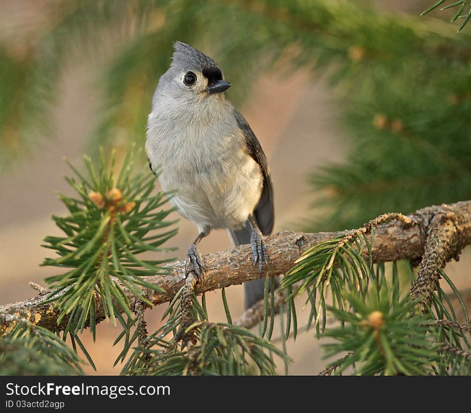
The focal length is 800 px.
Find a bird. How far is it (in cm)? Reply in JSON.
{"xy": [210, 158], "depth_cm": 38.5}
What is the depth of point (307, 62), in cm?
41.0
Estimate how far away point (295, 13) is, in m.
0.392
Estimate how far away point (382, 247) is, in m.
0.319
